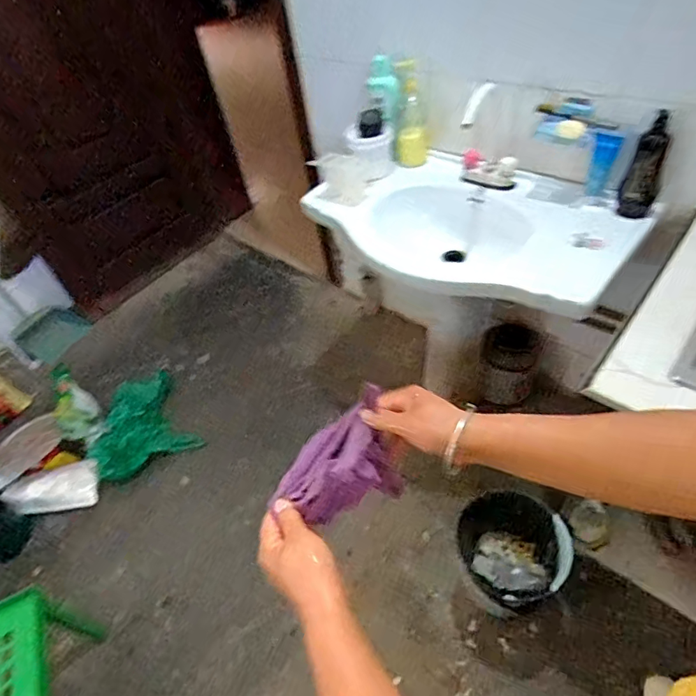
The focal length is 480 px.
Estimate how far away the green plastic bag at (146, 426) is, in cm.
171.5
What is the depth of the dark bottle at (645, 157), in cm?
97.8
